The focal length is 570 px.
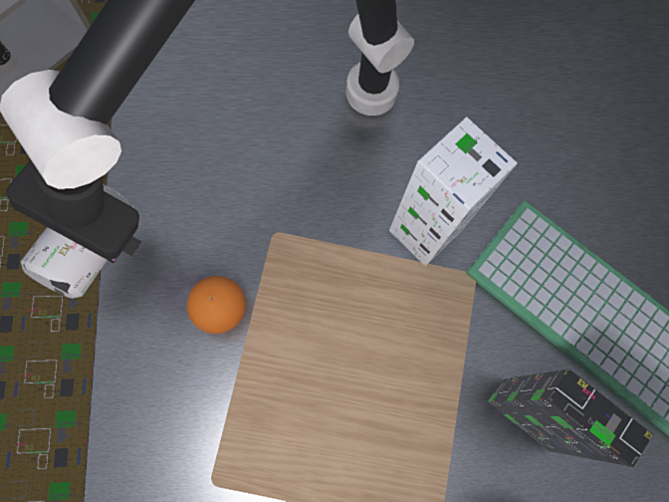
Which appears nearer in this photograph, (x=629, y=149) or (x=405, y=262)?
(x=405, y=262)

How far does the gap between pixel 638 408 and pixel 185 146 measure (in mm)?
671

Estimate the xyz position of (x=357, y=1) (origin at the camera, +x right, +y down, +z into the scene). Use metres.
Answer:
(0.024, -0.258, 0.584)

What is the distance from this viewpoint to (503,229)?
0.74 meters

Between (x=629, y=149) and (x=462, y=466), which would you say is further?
(x=629, y=149)

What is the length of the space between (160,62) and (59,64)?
1.17 meters

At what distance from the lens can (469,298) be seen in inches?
28.63

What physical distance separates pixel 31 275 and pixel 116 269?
122 millimetres

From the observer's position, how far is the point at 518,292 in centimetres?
71.7

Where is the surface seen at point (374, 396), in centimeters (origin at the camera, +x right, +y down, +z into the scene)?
(5.0, 17.8, 69.1)

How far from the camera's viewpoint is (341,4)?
2.757ft

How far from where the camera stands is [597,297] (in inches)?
28.17

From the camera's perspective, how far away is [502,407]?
2.181 feet

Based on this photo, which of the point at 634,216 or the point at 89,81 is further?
the point at 634,216

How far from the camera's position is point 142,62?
0.38 metres

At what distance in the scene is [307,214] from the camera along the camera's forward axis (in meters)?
0.75

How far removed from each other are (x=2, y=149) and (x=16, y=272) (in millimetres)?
380
